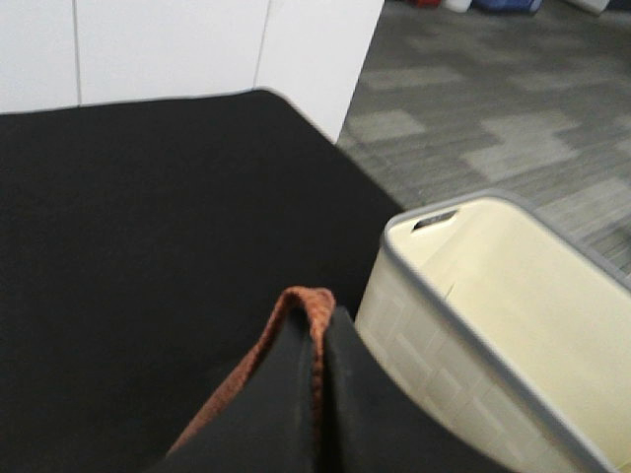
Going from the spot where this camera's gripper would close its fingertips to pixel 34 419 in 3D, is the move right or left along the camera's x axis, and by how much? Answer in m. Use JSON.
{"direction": "left", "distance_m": 0.277}

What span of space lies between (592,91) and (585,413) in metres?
4.00

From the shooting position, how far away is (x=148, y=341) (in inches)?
22.97

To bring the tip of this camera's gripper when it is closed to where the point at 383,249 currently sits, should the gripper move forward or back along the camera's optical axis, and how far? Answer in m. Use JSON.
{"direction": "forward", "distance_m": 0.413}

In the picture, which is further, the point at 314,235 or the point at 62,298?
the point at 314,235

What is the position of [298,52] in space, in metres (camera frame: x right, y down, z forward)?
(-0.039, -0.409, 1.231)

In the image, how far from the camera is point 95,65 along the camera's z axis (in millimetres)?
909

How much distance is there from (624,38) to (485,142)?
4020 mm

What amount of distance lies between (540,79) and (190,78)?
355.2 centimetres

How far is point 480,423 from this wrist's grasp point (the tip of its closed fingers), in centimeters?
43.1

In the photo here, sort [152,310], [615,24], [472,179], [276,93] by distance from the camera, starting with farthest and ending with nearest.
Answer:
[615,24]
[472,179]
[276,93]
[152,310]

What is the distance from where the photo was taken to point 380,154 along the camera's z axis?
2.44 metres

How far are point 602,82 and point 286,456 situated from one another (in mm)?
4924

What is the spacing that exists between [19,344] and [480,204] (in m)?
0.58

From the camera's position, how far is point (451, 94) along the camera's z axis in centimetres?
324.2

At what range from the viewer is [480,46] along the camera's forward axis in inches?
163.15

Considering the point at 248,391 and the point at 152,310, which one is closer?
the point at 248,391

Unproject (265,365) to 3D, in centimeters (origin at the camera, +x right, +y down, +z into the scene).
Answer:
(-0.9, 2.7, 8.9)

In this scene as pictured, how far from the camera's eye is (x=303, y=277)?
2.400ft

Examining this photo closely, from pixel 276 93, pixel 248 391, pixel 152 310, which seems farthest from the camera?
pixel 276 93

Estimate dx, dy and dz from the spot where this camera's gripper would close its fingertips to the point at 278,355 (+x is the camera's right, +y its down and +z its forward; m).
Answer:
(-0.007, -0.005, -0.029)

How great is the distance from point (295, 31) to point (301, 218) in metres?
0.56

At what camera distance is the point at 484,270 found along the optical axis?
0.71 metres

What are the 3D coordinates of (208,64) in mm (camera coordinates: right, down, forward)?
(-230, -329, 1069)

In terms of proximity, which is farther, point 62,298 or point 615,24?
point 615,24

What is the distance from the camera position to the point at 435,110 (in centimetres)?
298.2

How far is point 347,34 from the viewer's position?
131.8 cm
